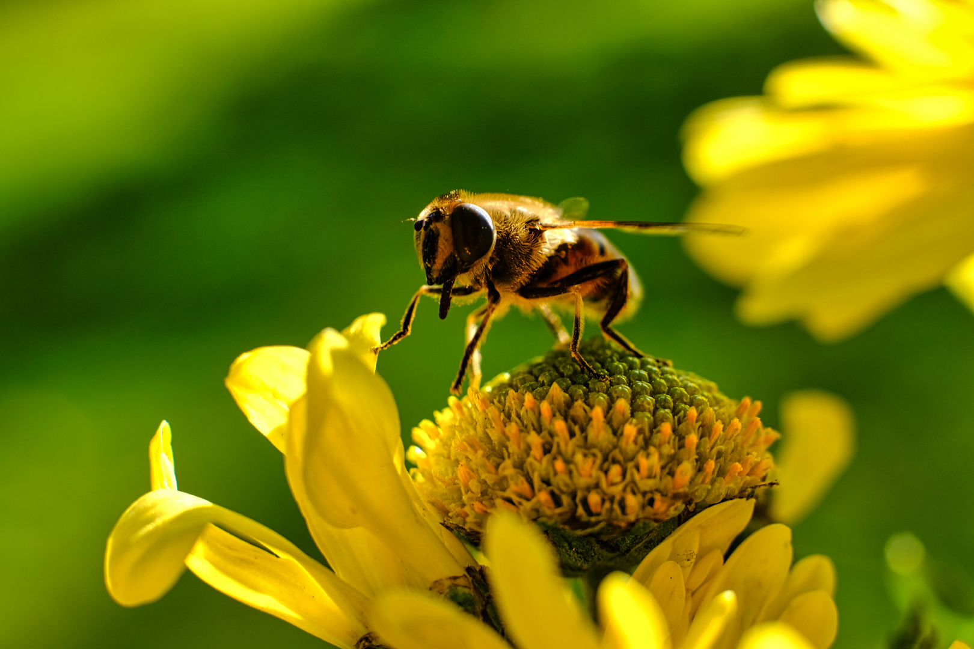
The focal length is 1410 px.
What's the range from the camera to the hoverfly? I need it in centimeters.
about 6.3 cm

